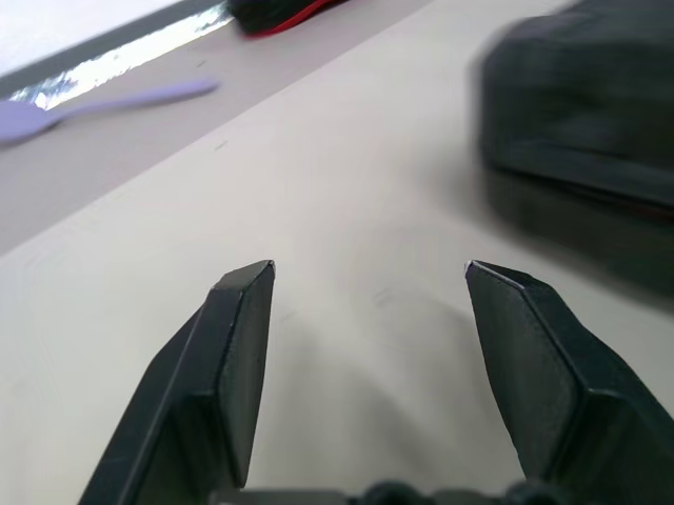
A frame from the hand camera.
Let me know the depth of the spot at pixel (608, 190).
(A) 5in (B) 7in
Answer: A
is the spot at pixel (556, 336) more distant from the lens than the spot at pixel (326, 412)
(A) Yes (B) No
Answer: B
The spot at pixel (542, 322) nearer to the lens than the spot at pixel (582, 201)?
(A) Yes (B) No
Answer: A
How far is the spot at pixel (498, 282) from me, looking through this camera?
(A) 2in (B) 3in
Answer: B
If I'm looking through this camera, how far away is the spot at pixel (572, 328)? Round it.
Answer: 3in
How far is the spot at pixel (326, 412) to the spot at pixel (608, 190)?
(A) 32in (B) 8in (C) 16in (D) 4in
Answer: D
